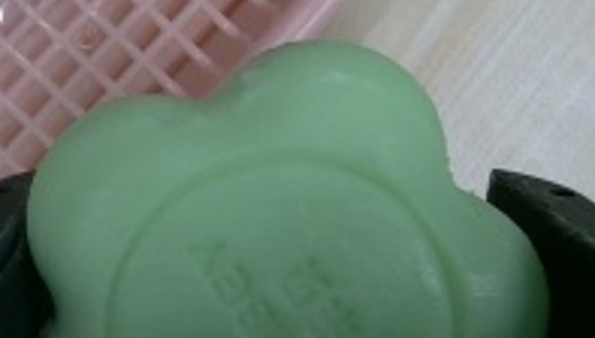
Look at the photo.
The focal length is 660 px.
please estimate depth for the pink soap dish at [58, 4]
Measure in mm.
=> 155 mm
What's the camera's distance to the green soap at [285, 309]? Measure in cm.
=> 7.1 cm
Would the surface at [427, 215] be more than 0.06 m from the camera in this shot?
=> yep
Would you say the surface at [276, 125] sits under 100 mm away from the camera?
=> yep
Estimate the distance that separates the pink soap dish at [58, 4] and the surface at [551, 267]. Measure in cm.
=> 12.4 cm
